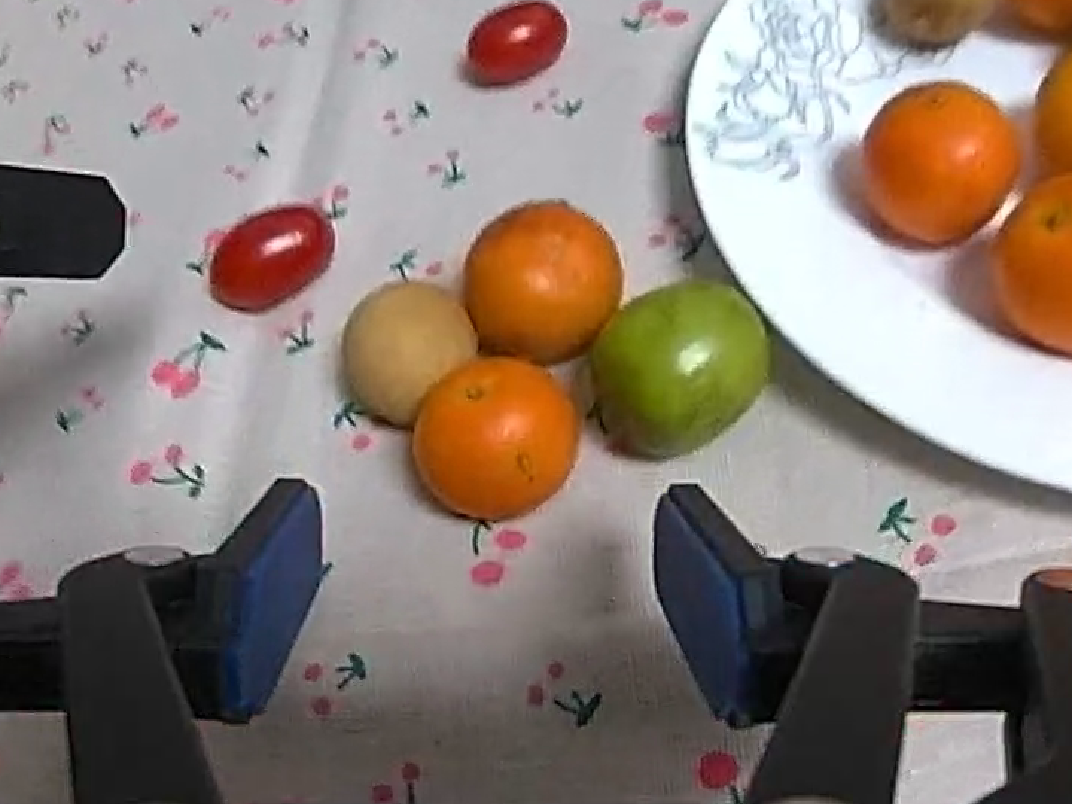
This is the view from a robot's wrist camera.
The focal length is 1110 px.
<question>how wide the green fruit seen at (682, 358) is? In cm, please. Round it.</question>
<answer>3</answer>
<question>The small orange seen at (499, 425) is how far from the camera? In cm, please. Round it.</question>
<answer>19</answer>
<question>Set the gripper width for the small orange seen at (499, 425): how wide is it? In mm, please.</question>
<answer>30</answer>
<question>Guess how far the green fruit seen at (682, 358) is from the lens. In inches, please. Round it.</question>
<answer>8</answer>
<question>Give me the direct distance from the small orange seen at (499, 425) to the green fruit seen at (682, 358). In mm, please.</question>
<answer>34</answer>
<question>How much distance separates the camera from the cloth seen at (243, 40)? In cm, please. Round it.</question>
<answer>35</answer>
